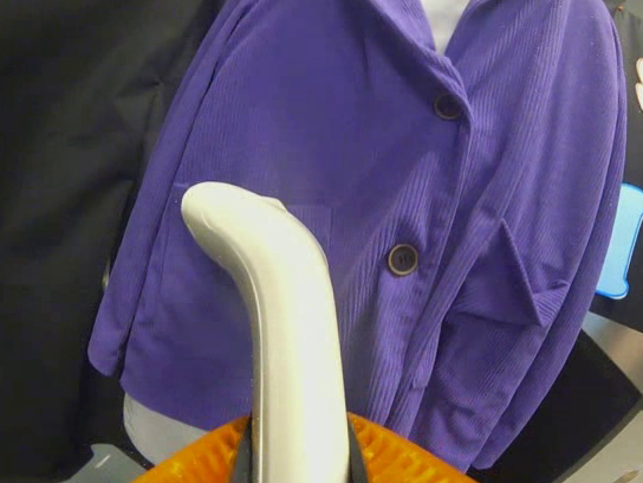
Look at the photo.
Q1. More than 6 inches between the camera and the purple jacket at pixel (358, 201)? Answer yes or no.
A1. Yes.

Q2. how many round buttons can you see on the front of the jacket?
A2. there are two buttons visible.

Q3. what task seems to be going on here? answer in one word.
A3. steaming

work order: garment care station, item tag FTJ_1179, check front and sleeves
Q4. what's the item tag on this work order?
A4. the item tag is FTJ_1179.

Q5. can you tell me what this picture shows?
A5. a purple ribbed jacket is laid out over a dark surface, with a curved white tool and orange gripper fingers in front of it.

